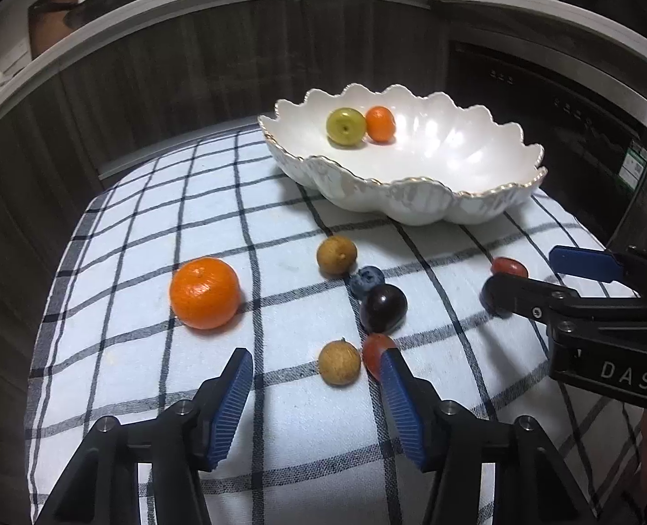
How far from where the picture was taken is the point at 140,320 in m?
0.16

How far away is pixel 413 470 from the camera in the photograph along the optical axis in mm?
100

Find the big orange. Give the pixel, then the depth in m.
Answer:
(205, 292), 0.144 m

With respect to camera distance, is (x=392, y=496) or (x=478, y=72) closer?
(x=392, y=496)

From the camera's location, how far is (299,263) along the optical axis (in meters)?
0.20

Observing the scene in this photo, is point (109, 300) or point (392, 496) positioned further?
point (109, 300)

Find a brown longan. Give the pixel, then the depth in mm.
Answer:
(339,363), 127 mm

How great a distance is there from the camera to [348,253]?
178 millimetres

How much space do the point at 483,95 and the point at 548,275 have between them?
59.8 centimetres

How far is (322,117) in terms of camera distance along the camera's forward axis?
1.052 feet

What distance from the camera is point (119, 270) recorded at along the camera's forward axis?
197 mm

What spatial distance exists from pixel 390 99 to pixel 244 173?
225 mm

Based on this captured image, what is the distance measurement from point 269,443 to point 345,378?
0.164ft

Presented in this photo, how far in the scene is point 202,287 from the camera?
0.474ft

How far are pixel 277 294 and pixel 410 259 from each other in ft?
0.32

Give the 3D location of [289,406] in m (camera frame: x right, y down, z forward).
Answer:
(-0.017, 0.072, 0.127)

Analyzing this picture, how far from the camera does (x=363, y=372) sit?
13.9cm

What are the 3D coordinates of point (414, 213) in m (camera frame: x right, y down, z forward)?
(0.058, -0.032, 0.172)

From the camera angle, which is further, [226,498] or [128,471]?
[226,498]
